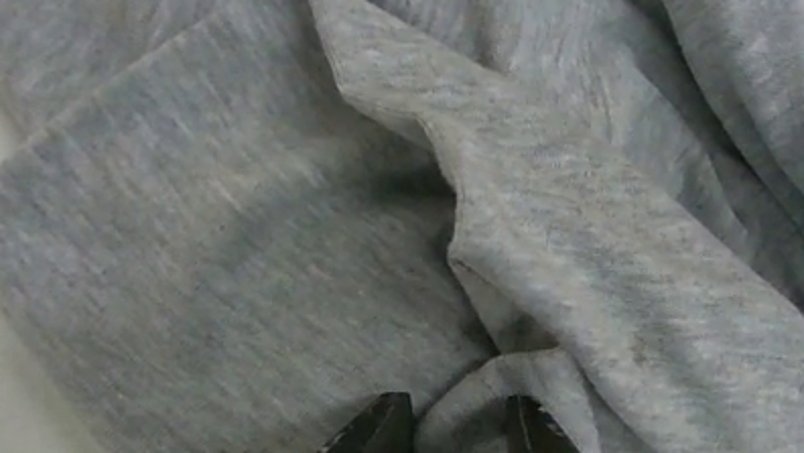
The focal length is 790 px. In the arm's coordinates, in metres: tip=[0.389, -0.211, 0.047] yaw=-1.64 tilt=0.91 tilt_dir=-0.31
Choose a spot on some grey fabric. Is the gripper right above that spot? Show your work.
Grey fabric: at (461, 116)
Going straight down, the gripper lands at: (444, 409)
Gap right in the picture ≈ 0.001 m
Gap up in the picture ≈ 0.056 m
Picture right, in the arm's axes = (cos(yaw), sin(yaw)) = (cos(-1.64), sin(-1.64)) = (-0.069, -0.998)
Picture up, in the arm's axes = (-sin(yaw), cos(yaw)) = (0.998, -0.069)
Move = gap right * picture right + gap up * picture up = 0.001 * (-0.069, -0.998) + 0.056 * (0.998, -0.069) = (0.056, -0.005) m
New position = tip + move = (0.389, -0.211) + (0.056, -0.005) = (0.445, -0.216) m
Length of the move = sqrt(0.056^2 + (-0.005)^2) = 0.056 m
Lined up (within 0.02 m)? 0.056 >= 0.02, so no
